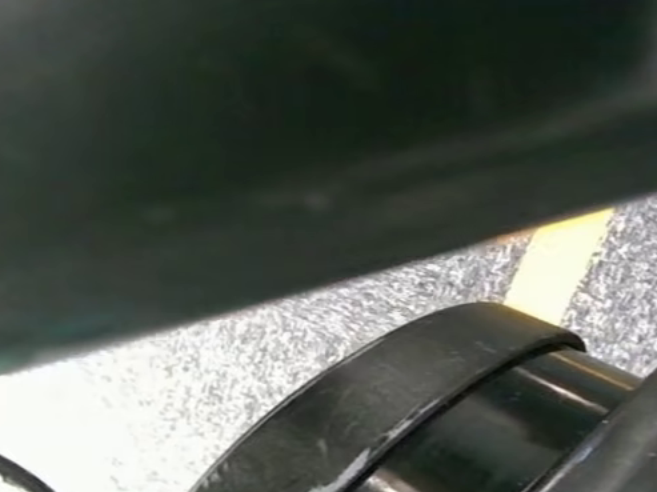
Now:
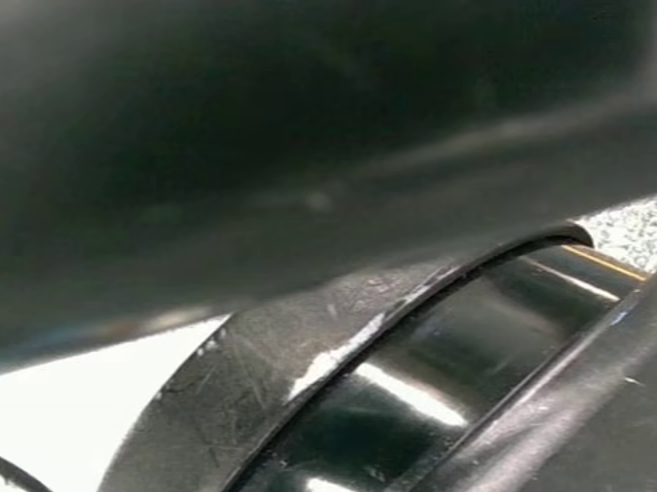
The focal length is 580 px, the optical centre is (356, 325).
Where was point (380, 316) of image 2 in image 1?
[366, 452]
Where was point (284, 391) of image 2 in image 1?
out of view
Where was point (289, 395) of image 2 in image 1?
out of view
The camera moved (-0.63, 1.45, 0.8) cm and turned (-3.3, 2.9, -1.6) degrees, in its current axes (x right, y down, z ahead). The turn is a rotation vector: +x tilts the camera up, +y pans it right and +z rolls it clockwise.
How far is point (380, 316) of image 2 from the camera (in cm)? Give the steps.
In image 1: (366, 452)
Lens distortion: small
With the camera's turn undone = (366, 452) rotated by (3.3, -2.9, 1.6) degrees = (334, 417)
Shift in y = 417 - 316 = 101 px
Pixels from centre = 417 - 325 = 92 px
Depth = (focal length * move down - pixels from centre * move ahead) / shift = (580 * 1.45 - 92 * 0.8) / 101 = (841 - 73.6) / 101 = 767.4 / 101 = 7.6 cm
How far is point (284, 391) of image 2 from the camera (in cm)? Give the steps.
In image 1: out of view, so can't triangulate
Depth: about 7.4 cm
